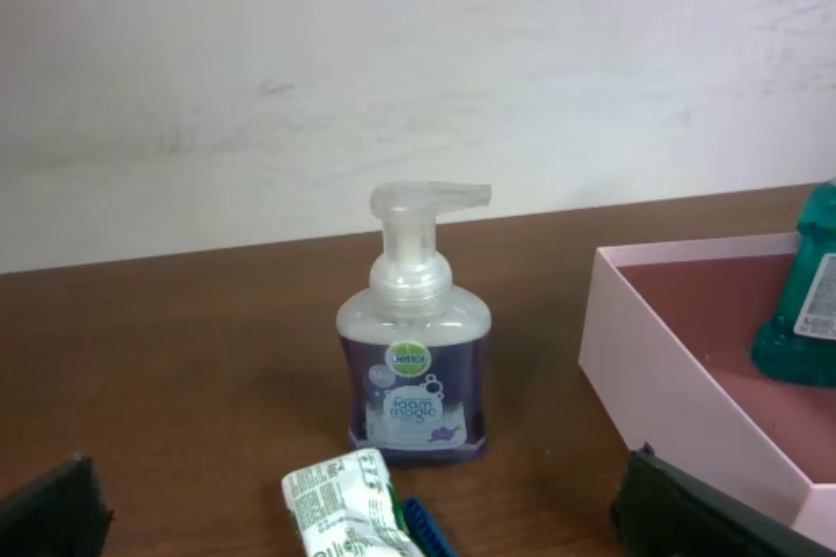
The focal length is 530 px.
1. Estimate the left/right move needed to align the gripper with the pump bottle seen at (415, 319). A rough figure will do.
The TCP must translate sideways to align with the pump bottle seen at (415, 319), by 26 mm right.
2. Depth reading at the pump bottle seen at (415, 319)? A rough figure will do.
The pump bottle seen at (415, 319) is at a depth of 264 mm.
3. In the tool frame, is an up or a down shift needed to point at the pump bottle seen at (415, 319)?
In the gripper's own frame, pointing straight at the pump bottle seen at (415, 319) requires the gripper to move down.
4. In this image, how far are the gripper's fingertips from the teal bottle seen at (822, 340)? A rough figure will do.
The straight-line distance between the gripper tips and the teal bottle seen at (822, 340) is 361 mm.
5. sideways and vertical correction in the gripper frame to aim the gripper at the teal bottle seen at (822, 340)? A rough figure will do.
To line the gripper up with the teal bottle seen at (822, 340) in its own frame, it should move 281 mm right and 94 mm down.
